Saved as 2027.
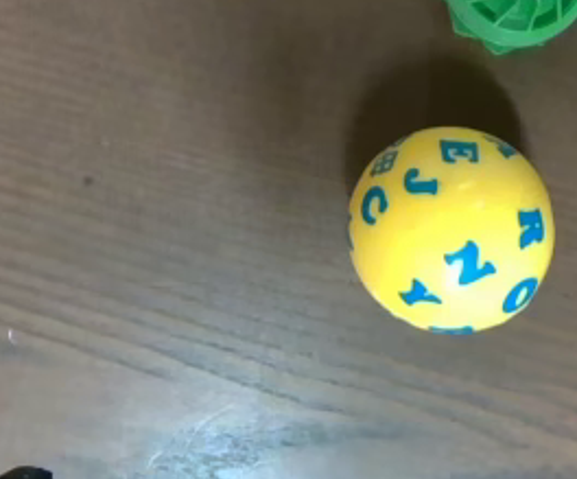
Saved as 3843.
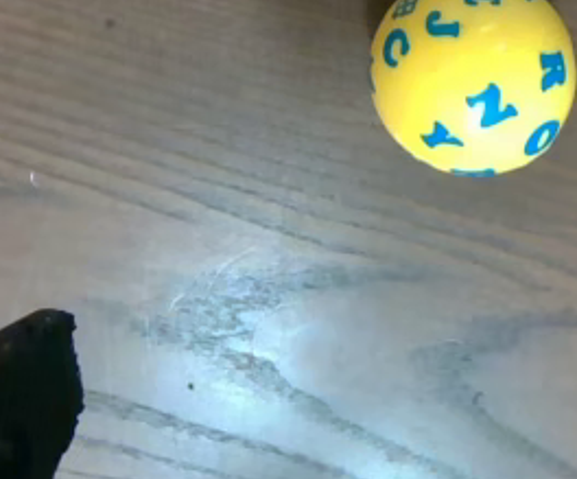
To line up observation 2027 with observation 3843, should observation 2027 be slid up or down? up
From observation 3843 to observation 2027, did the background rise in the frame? no
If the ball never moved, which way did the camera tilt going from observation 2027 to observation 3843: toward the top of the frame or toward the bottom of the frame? toward the bottom of the frame
